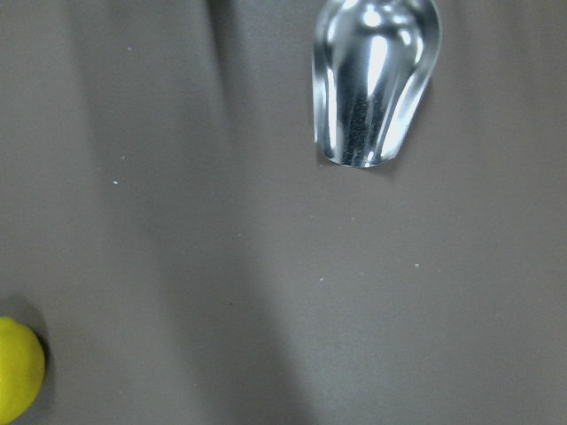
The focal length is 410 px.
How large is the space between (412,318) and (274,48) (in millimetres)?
264

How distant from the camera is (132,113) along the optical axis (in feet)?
1.184

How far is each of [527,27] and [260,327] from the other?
34.4cm

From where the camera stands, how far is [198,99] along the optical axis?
1.174ft

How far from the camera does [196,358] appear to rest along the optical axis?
0.368 metres

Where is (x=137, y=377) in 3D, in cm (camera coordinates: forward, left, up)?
(37.1, 13.3, -15.1)

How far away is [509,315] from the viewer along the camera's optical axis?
35.4cm

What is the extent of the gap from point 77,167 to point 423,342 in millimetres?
342

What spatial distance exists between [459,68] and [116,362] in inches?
15.64

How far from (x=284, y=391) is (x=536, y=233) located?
0.848 ft

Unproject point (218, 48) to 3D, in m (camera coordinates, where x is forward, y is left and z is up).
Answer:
(0.355, 0.057, 0.141)

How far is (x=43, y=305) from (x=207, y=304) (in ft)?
0.495

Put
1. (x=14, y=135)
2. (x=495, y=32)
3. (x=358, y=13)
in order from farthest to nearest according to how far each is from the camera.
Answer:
(x=14, y=135) > (x=495, y=32) > (x=358, y=13)

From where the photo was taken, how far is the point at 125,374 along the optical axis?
0.371 m

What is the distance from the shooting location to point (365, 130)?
1.099ft

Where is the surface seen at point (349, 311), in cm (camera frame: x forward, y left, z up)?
(36.0, -5.7, -8.8)

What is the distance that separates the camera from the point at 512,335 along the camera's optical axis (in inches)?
13.96

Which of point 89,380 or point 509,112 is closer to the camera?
point 509,112

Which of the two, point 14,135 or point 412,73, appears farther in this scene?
point 14,135

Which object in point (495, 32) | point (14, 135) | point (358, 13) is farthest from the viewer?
point (14, 135)

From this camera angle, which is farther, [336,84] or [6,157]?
[6,157]

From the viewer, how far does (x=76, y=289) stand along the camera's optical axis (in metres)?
0.371

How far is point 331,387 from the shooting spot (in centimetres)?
36.3
